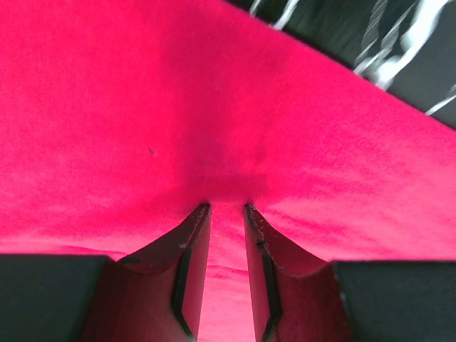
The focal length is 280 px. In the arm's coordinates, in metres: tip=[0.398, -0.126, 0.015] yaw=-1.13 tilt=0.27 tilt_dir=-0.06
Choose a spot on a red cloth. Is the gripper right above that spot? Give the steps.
Red cloth: pixel (146, 110)
Going straight down, the gripper lands at: (225, 206)
Gap right in the image ≈ -0.033 m
Gap up in the image ≈ 0.057 m
Image right, in the arm's axes = (cos(yaw), sin(yaw)) = (cos(-1.13), sin(-1.13)) = (0.427, -0.904)
Image up, in the arm's axes = (-sin(yaw), cos(yaw)) = (0.904, 0.427)
Move = gap right × image right + gap up × image up = -0.033 × (0.427, -0.904) + 0.057 × (0.904, 0.427) = (0.037, 0.054) m
Goal = tip + move = (0.398, -0.126) + (0.037, 0.054) = (0.435, -0.072) m
Length of the move = √(0.037² + 0.054²) = 0.065 m
Lined up (within 0.02 m)? 0.065 ≥ 0.02, so no
